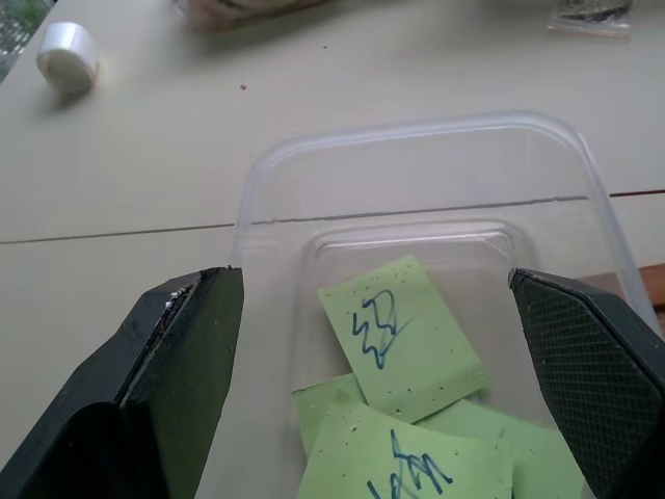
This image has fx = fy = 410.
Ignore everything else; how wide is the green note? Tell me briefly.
The breadth of the green note is about 0.049 m.
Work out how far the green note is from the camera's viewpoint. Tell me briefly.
In camera coordinates, the green note has a depth of 0.177 m.
